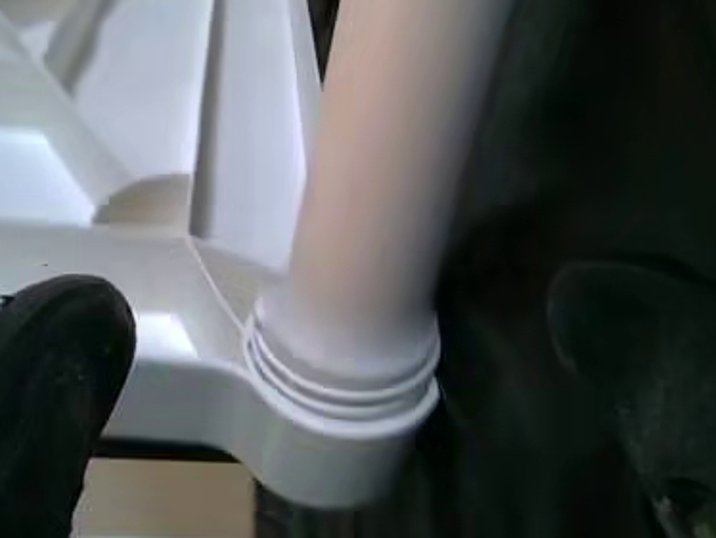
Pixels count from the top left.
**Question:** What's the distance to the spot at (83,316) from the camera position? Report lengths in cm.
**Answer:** 8.6 centimetres, roughly.

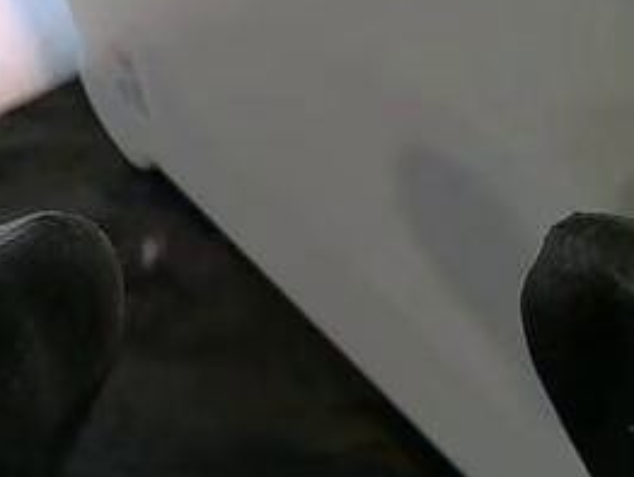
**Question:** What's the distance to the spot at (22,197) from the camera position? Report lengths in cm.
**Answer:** 42.3 centimetres, roughly.

